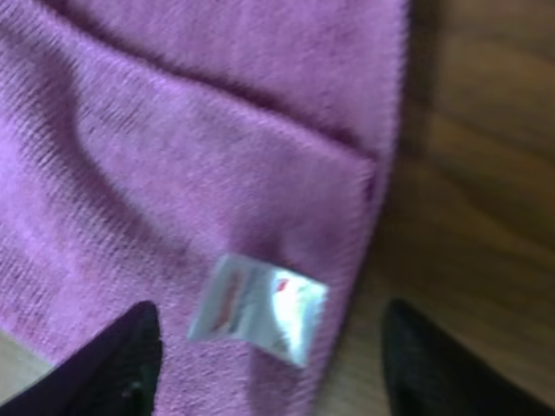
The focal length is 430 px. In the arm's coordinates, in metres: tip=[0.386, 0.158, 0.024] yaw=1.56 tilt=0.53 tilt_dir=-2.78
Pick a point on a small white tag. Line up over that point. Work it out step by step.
Small white tag: at (262, 301)
Going straight down, the gripper lands at: (281, 311)
Offset right in the image ≈ -0.005 m
Offset up in the image ≈ 0.003 m
Image right, in the arm's axes = (cos(yaw), sin(yaw)) = (cos(1.56), sin(1.56)) = (0.011, 1.000)
Image up, in the arm's axes = (-sin(yaw), cos(yaw)) = (-1.000, 0.011)
Move = offset right × image right + offset up × image up = -0.005 × (0.011, 1.000) + 0.003 × (-1.000, 0.011) = (-0.003, -0.005) m
Target = tip + move = (0.386, 0.158) + (-0.003, -0.005) = (0.383, 0.153) m
Length of the move = √((-0.003)² + (-0.005)²) = 0.006 m
Already lined up (within 0.02 m)? 0.006 < 0.02, so yes
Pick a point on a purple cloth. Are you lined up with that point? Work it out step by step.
Purple cloth: at (121, 96)
Going straight down, the gripper lands at: (281, 311)
Offset right in the image ≈ -0.051 m
Offset up in the image ≈ 0.061 m
Image right, in the arm's axes = (cos(yaw), sin(yaw)) = (cos(1.56), sin(1.56)) = (0.011, 1.000)
Image up, in the arm's axes = (-sin(yaw), cos(yaw)) = (-1.000, 0.011)
Move = offset right × image right + offset up × image up = -0.051 × (0.011, 1.000) + 0.061 × (-1.000, 0.011) = (-0.062, -0.050) m
Target = tip + move = (0.386, 0.158) + (-0.062, -0.050) = (0.324, 0.108) m
Length of the move = √((-0.062)² + (-0.050)²) = 0.080 m
Lined up (within 0.02 m)? 0.080 ≥ 0.02, so no
